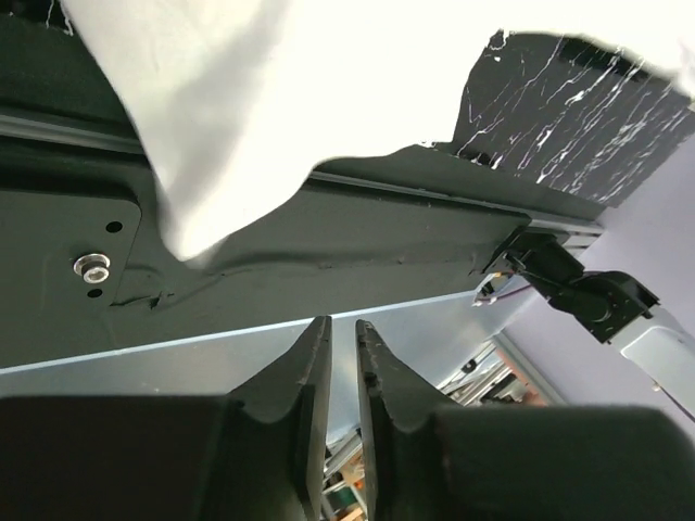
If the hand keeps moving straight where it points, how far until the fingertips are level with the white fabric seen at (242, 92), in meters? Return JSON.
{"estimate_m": 0.082}
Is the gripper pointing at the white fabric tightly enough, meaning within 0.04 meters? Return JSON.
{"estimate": false}
